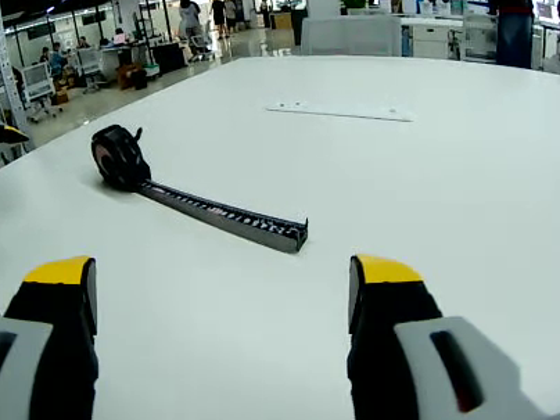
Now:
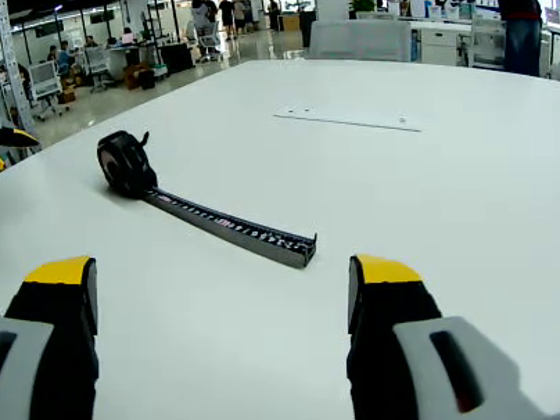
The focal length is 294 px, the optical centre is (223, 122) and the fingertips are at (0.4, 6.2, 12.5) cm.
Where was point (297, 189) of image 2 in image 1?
[288, 178]
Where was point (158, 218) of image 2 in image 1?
[153, 210]
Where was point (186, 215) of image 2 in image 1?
[180, 205]
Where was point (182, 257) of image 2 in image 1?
[177, 246]
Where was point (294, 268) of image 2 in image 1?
[287, 253]
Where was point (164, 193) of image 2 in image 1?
[157, 185]
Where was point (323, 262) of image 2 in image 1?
[316, 245]
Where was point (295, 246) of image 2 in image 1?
[287, 231]
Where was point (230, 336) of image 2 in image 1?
[226, 322]
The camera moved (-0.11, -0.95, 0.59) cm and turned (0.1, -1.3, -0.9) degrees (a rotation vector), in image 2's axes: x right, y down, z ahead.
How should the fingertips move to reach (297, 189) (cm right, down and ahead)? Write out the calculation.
In image 1: (288, 178)
Lens distortion: small
With the camera's turn undone = (288, 178) rotated by (-0.1, 1.3, 0.9) degrees = (294, 180)
Shift in y = 180 - 189 = -9 px, too small to triangulate
Depth by eye: about 34.7 cm
Right of the camera: about 9.1 cm
Down from the camera: about 8.3 cm
Offset = (right, down, depth) - fingertips = (9.1, 8.3, 34.7) - (0.4, 6.2, 12.5) = (8.7, 2.1, 22.2) cm
Between the fingers? no
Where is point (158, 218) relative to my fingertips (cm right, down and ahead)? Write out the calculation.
In image 1: (153, 210)
Lens distortion: small
With the camera's turn undone = (153, 210) rotated by (-0.1, 1.3, 0.9) degrees = (159, 209)
Shift in y = 209 - 218 = -9 px, too small to triangulate
Depth by eye: about 33.3 cm
Right of the camera: about -7.8 cm
Down from the camera: about 11.5 cm
Offset = (right, down, depth) - fingertips = (-7.8, 11.5, 33.3) - (0.4, 6.2, 12.5) = (-8.2, 5.3, 20.8) cm
Between the fingers? no
